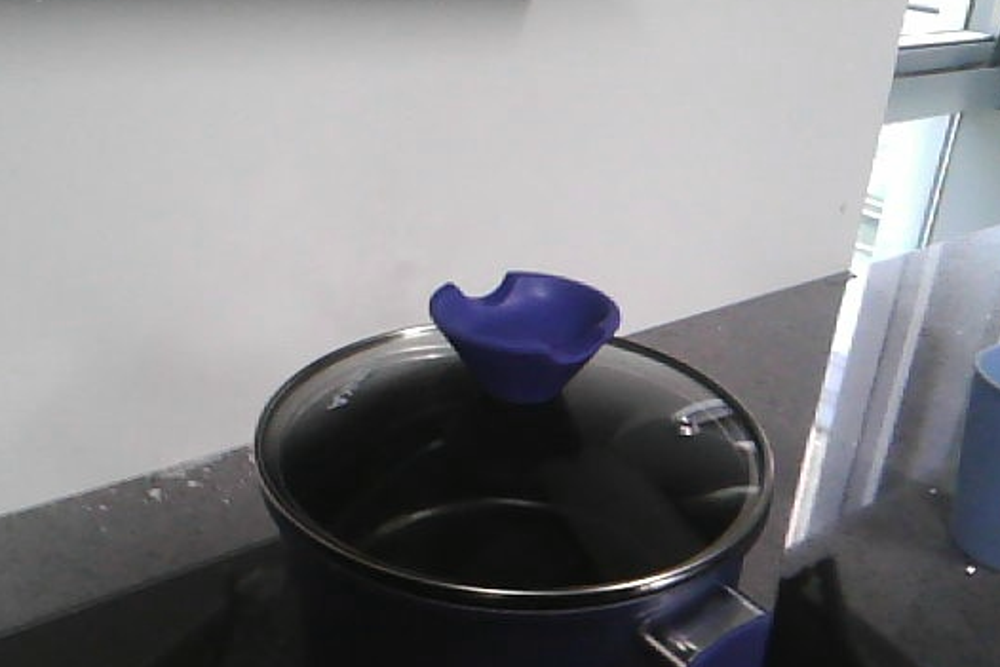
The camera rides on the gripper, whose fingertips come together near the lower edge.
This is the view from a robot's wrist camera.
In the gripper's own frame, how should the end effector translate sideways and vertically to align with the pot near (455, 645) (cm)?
left by 2.1 centimeters, down by 8.4 centimeters

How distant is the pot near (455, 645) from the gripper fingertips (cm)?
around 14.3 centimeters

